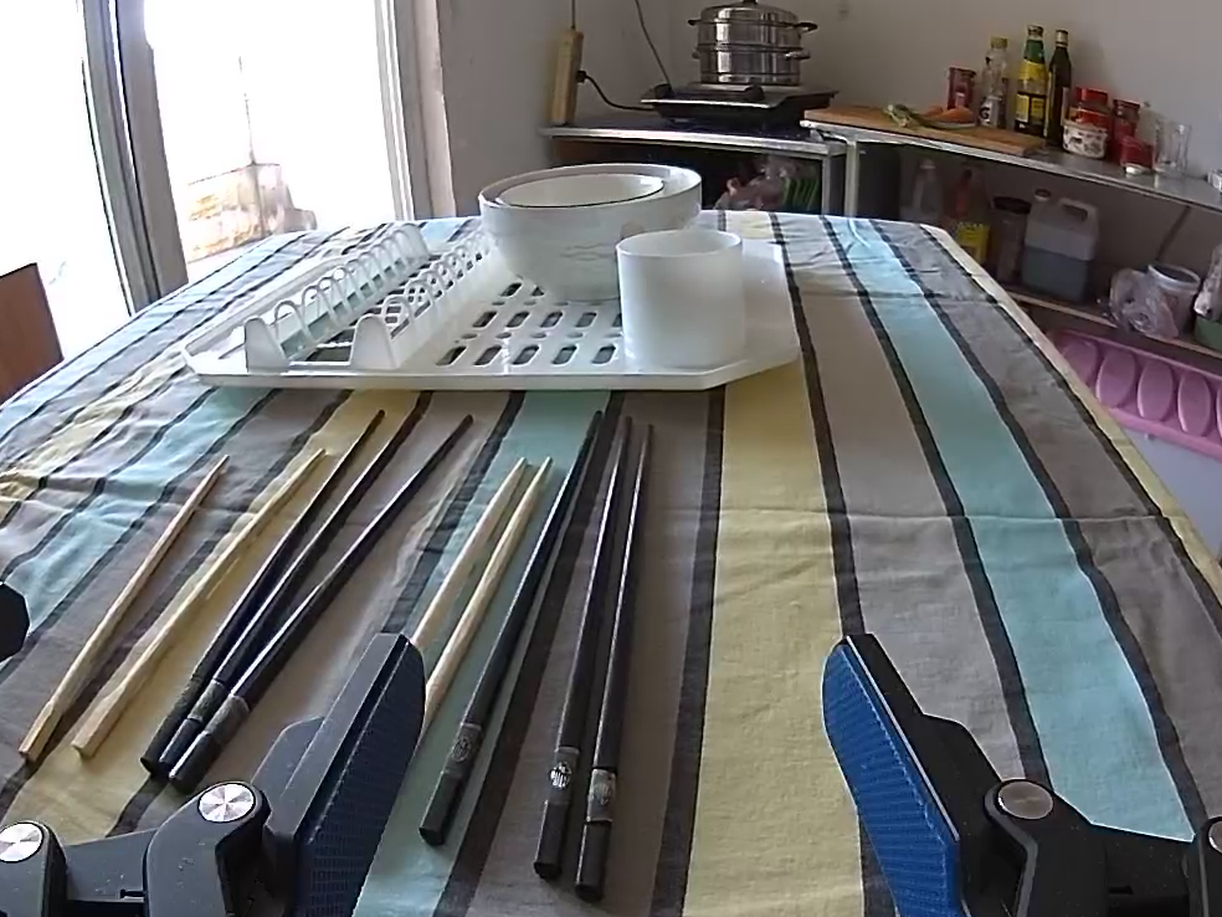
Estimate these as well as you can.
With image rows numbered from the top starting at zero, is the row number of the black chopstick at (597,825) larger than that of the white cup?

yes

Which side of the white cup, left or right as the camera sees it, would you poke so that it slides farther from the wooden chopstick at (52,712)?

left

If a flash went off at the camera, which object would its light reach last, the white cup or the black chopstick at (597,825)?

the white cup

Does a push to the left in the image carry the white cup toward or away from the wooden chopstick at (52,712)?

toward

